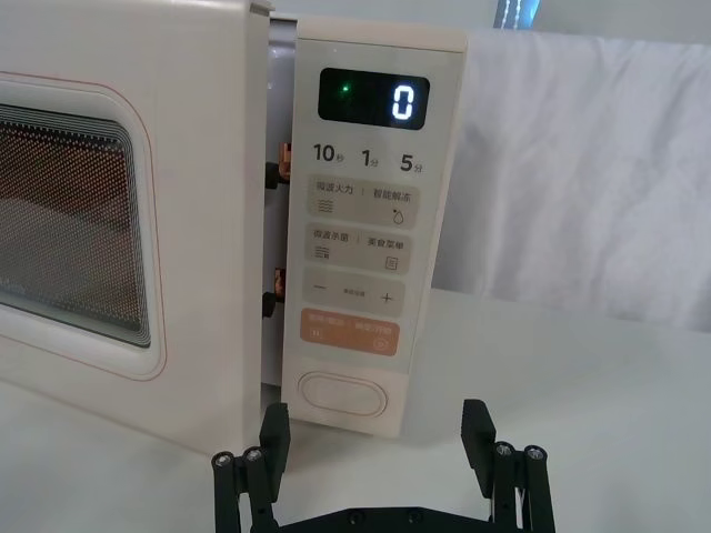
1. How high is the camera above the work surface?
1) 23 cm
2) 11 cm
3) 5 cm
1
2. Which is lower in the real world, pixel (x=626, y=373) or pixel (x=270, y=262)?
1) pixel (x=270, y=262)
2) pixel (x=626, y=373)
2
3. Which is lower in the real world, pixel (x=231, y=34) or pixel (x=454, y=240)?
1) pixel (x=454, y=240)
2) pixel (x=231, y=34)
1
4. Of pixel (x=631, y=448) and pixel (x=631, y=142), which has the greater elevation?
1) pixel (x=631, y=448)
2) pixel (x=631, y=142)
2
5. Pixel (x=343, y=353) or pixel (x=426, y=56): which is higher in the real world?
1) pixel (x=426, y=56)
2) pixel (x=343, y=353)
1
